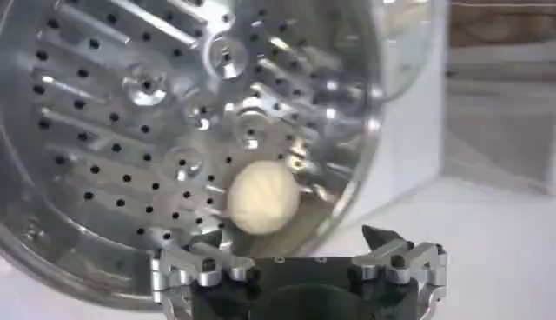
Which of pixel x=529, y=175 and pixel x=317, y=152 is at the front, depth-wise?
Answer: Pixel x=317, y=152.
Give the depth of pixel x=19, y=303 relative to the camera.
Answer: 29.6 cm.
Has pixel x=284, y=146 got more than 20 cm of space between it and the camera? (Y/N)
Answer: Y.
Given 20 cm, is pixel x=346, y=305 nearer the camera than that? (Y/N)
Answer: Y.
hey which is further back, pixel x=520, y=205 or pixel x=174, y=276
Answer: Pixel x=520, y=205.
